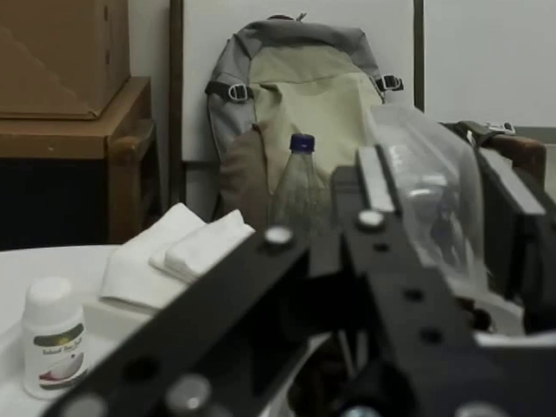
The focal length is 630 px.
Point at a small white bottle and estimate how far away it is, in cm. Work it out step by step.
Location: (54, 329)
Opposite edges: (21, 338), (84, 337)
Apparent span = sqrt((84 - 21)^2 + (338 - 337)^2) = 63 px
True span ≈ 4.1 cm
Distance = focal length * true span / apparent span = 630 * 4.1 / 63 = 41.0 cm
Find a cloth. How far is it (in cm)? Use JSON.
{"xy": [207, 245], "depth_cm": 51.4}
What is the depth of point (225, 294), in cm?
10.5
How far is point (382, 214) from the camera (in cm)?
12.9
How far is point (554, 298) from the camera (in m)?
0.11
